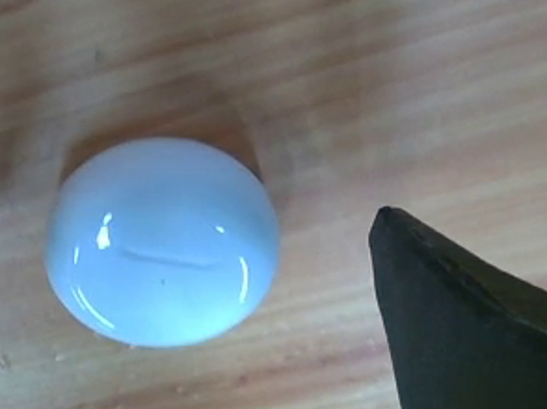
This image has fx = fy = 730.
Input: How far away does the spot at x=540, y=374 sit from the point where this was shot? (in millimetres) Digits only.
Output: 83
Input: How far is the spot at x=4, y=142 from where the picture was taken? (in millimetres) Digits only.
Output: 147
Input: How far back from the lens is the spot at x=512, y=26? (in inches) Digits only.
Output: 5.8
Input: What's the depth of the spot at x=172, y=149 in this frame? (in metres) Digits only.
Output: 0.141
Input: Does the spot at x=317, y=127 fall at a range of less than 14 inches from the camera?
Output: yep
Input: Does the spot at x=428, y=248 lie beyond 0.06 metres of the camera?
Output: yep
